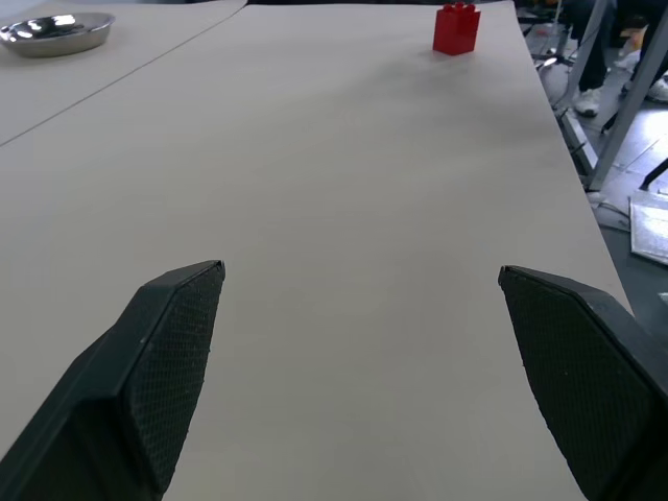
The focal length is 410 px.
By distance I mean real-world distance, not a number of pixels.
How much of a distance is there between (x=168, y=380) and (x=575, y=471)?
7.1cm

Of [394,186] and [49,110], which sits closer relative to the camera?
[394,186]

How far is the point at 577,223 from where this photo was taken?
0.215 m

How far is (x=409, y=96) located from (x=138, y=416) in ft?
1.164

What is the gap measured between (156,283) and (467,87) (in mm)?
367

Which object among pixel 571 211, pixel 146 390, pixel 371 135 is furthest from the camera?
pixel 371 135

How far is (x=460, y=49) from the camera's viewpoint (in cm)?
44.2

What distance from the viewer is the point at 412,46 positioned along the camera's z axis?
475mm

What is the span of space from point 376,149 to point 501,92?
0.514 ft

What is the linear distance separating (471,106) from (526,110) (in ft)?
0.142

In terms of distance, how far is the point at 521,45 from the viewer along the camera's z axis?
458 millimetres

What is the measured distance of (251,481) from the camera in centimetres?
9.7

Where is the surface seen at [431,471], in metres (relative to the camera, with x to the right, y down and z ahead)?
(0.028, 0.062, 0.116)

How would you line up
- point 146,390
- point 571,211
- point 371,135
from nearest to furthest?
point 146,390, point 571,211, point 371,135

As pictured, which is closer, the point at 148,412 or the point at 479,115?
the point at 148,412

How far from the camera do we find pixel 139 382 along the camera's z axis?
0.060 m

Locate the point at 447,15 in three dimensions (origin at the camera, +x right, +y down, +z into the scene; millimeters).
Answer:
(120, -253, 433)

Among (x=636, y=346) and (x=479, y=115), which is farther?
(x=479, y=115)

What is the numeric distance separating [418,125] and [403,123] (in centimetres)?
1.2

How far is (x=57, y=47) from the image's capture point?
504mm

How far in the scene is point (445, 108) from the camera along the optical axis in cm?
33.7

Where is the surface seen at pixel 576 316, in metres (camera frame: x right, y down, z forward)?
(0.043, 0.011, 0.072)

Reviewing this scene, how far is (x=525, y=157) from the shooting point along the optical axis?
0.891 ft
